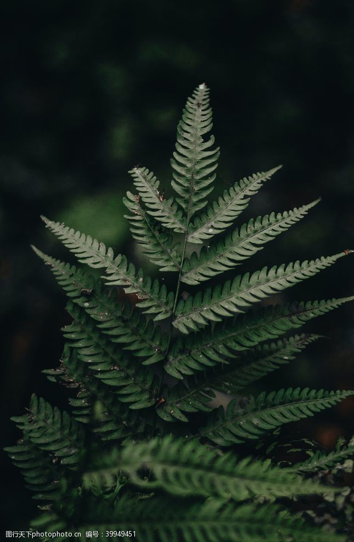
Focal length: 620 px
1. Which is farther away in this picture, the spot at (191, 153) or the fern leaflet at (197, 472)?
The spot at (191, 153) is the more distant one.
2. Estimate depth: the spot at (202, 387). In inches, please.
18.1 in, roughly.
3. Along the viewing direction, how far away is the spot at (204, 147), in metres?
It's roughly 0.472 m from the lens.
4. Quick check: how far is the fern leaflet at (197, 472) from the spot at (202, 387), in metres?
Just about 0.112 m.
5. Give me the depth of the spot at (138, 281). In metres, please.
About 0.470 m.
